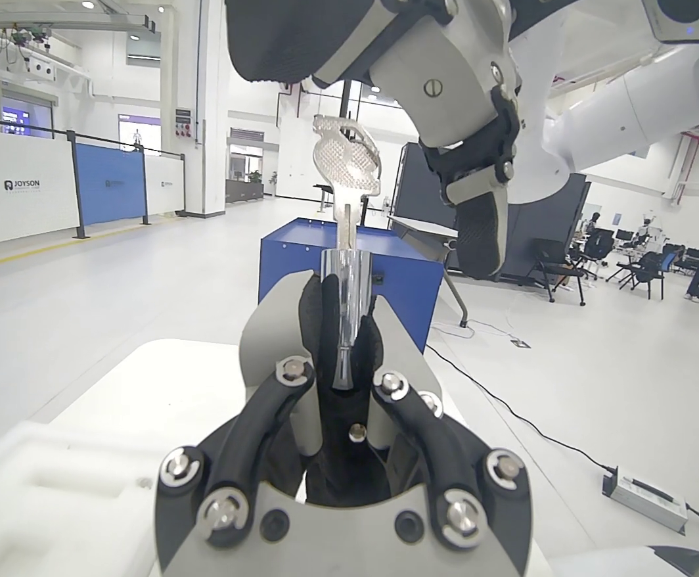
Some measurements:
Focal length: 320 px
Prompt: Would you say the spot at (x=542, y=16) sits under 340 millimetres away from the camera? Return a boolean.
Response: true

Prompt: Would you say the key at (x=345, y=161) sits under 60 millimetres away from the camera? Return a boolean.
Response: false

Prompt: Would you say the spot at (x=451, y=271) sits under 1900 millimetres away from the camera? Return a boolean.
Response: false

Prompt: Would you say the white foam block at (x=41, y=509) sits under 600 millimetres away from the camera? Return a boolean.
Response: true

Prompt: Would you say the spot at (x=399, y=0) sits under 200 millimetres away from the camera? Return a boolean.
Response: true

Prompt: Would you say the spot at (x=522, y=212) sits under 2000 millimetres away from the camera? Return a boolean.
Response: false

